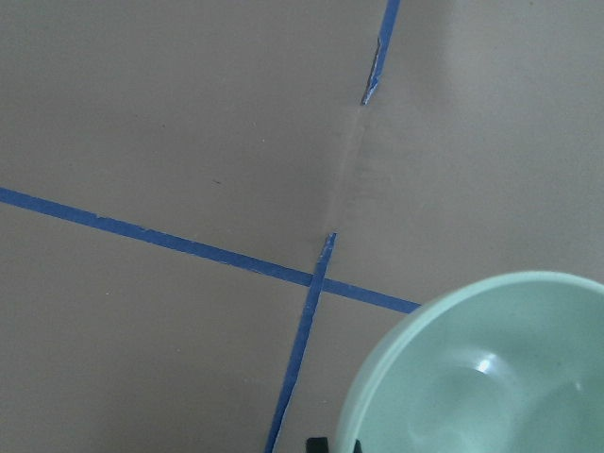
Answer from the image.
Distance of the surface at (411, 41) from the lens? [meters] 0.365
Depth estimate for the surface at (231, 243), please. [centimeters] 33.0
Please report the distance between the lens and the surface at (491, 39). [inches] 14.8
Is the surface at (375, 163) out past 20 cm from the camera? yep
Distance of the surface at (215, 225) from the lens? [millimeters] 329
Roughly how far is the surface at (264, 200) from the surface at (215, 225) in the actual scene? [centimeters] 4.1
